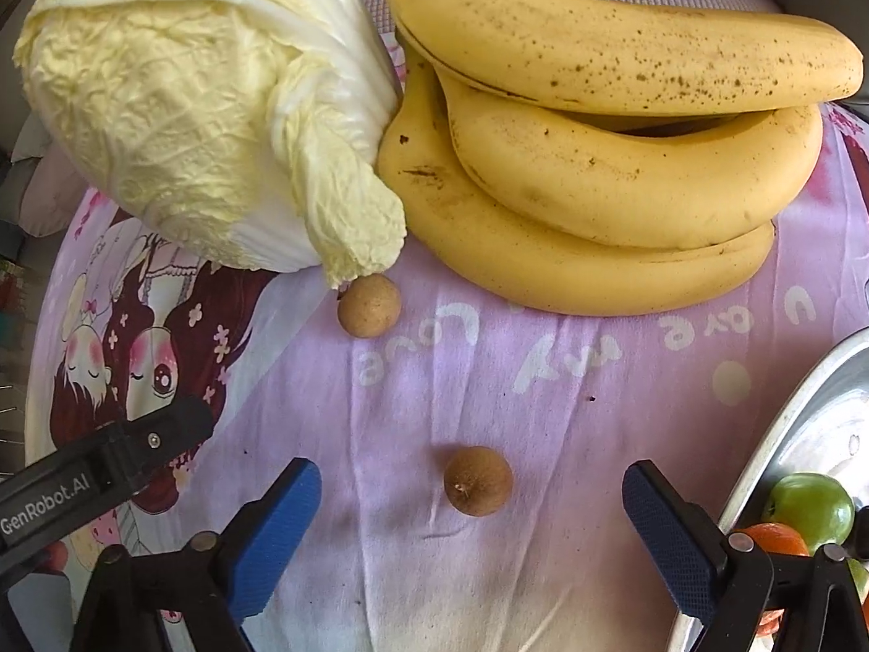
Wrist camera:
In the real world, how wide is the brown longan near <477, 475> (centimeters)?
2.9cm
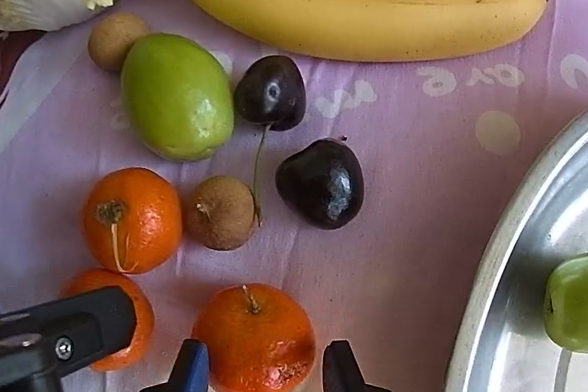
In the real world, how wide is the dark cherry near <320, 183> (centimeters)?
2.8cm
